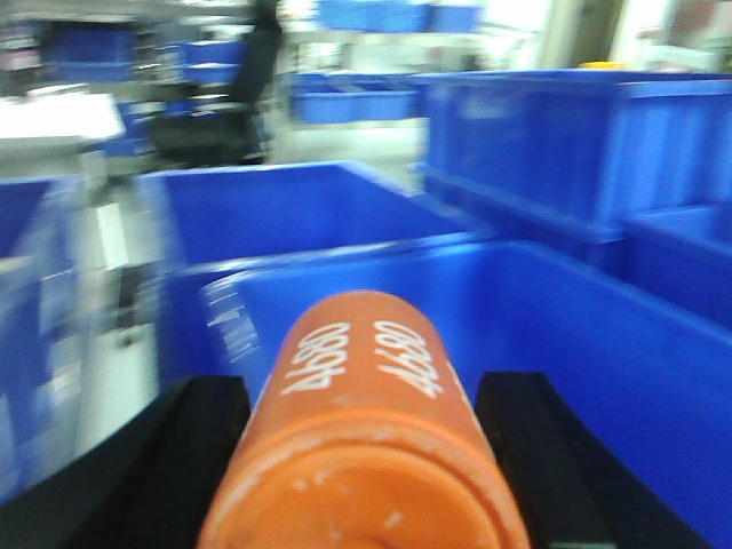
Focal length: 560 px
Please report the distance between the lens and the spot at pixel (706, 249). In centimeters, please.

Maybe 56.6 centimetres.

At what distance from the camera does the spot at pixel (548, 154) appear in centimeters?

It's about 73.9 centimetres away.

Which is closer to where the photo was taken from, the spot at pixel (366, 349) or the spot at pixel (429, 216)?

The spot at pixel (366, 349) is nearer the lens.

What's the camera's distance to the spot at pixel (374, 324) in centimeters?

About 12.3 centimetres from the camera.

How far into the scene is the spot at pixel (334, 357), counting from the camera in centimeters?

Approximately 10.8 centimetres.

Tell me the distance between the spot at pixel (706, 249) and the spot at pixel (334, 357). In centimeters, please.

Best guess: 57.8 centimetres.

